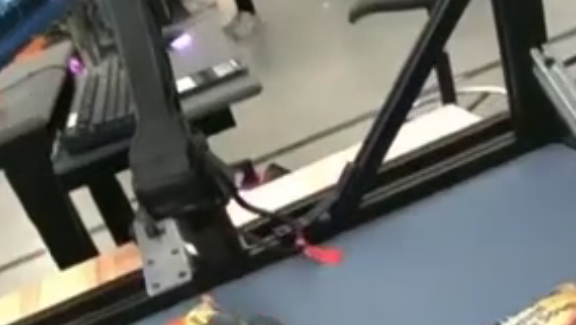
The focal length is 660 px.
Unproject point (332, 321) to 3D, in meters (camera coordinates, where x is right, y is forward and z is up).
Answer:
(0.037, 0.572, -0.139)

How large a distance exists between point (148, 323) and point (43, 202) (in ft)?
1.51

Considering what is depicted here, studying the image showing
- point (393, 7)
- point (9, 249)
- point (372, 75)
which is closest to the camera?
point (393, 7)

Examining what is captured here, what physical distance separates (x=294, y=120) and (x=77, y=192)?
2015mm

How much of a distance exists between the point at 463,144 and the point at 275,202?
0.22 metres

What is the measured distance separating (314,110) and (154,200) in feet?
8.36

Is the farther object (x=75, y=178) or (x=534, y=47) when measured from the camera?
(x=75, y=178)

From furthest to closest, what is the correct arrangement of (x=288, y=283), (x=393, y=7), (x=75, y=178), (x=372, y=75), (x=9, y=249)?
(x=372, y=75)
(x=9, y=249)
(x=393, y=7)
(x=75, y=178)
(x=288, y=283)

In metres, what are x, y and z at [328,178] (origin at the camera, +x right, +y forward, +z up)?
(0.046, 0.817, -0.021)

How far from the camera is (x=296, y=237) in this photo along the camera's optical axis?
688 mm

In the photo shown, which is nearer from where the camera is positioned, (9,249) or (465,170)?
(465,170)

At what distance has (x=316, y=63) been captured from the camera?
3.72 m

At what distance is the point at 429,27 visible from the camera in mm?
669

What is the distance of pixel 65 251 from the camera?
41.61 inches

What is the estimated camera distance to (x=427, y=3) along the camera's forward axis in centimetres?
201.7

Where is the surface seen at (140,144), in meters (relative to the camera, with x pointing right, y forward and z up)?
(-0.142, 0.619, 0.017)

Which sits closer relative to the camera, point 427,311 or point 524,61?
point 427,311

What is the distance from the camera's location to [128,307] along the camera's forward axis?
657 millimetres

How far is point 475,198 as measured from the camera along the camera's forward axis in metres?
0.68

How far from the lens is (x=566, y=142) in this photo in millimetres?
716

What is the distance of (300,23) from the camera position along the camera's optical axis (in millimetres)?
4544

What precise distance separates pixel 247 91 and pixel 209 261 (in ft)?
1.43

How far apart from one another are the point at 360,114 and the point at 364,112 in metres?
0.02
